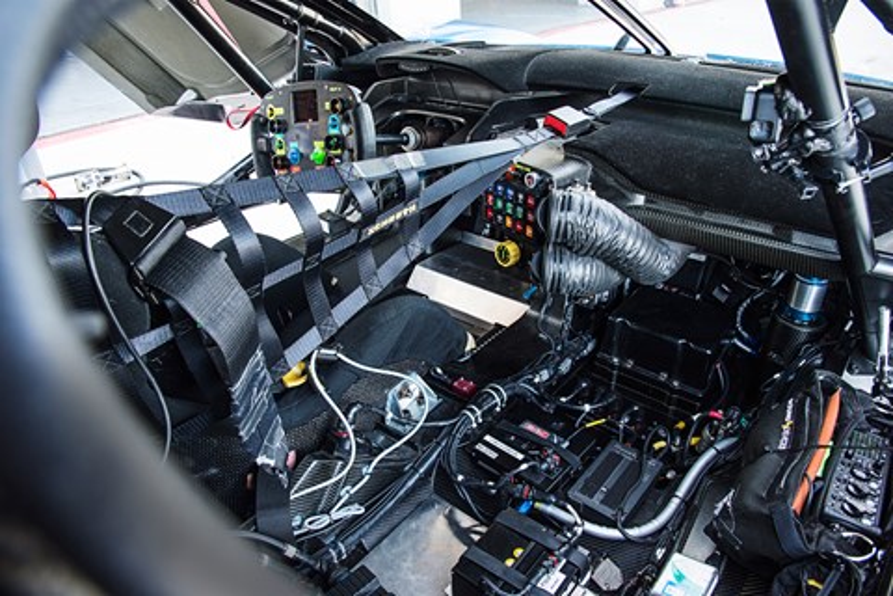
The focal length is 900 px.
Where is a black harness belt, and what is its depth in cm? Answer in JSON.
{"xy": [209, 311], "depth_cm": 93.4}
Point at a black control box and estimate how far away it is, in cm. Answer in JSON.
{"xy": [533, 447], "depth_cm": 142.4}
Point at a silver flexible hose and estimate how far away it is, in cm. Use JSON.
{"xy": [663, 513], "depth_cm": 132.3}
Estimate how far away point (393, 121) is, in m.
1.911
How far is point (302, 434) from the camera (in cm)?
143.3
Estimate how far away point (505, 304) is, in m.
1.829
